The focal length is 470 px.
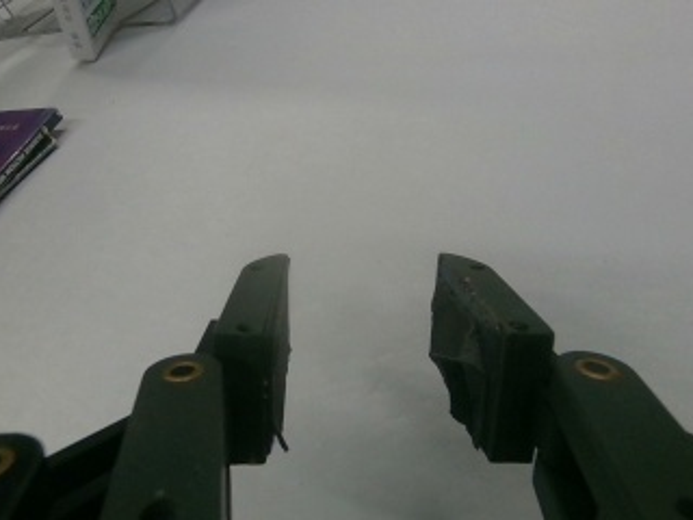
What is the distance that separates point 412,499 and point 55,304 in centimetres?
14.4

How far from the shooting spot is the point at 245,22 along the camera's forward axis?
30.2cm

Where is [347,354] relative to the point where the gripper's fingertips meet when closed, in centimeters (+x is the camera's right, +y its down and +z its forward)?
(-0.2, 1.9, 2.4)

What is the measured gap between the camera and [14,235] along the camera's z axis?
0.202m

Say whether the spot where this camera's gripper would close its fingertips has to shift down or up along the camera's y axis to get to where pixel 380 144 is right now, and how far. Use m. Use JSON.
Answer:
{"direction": "up", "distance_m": 0.057}

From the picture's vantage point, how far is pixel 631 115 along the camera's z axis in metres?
0.177

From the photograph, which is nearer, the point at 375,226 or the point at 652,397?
the point at 652,397

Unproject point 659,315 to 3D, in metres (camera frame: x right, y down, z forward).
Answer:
(0.083, 0.015, 0.129)

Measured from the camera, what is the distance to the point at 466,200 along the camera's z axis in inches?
6.58

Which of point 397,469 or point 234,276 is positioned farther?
point 234,276

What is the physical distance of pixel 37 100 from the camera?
0.289 metres

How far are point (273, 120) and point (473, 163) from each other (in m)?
0.097

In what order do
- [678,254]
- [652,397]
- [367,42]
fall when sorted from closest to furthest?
1. [652,397]
2. [678,254]
3. [367,42]

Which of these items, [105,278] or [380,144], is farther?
[380,144]

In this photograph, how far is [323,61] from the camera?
24.8 centimetres

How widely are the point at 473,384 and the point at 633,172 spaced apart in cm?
11.7

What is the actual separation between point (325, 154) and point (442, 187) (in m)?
0.053

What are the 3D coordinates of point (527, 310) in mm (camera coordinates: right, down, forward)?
(30, 8, 80)

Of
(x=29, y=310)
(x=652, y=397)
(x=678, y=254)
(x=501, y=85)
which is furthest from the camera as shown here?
(x=501, y=85)

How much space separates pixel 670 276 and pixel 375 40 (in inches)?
7.24

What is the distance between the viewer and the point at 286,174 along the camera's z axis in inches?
7.64

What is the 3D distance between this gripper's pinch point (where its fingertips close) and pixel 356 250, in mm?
50

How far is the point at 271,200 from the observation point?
18.6cm

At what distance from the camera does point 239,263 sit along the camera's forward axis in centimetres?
16.7

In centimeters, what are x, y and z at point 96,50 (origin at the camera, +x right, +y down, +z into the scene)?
(-17.0, -14.2, 30.8)

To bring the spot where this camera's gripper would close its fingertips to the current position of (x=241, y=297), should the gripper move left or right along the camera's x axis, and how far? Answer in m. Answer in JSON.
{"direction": "left", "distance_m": 0.021}

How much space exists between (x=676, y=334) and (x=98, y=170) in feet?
0.776
